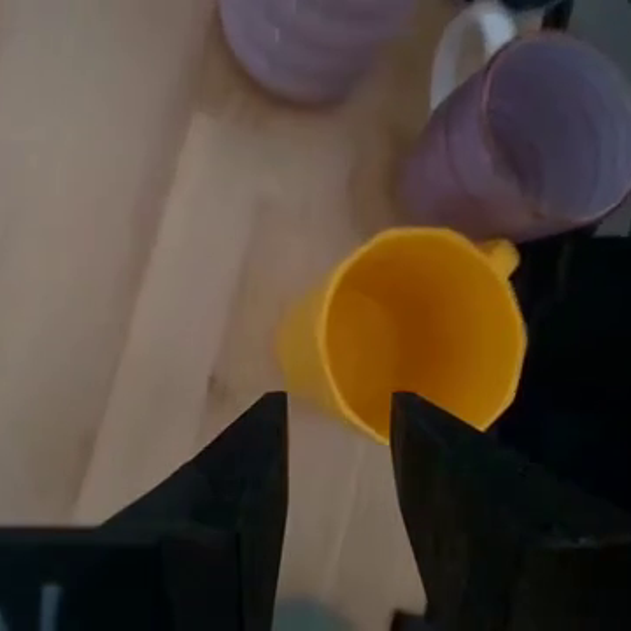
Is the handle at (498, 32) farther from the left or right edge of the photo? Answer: left
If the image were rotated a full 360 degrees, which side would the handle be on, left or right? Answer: right
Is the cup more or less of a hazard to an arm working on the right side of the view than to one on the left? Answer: more
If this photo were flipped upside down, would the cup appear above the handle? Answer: yes
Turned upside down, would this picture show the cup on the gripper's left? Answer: yes
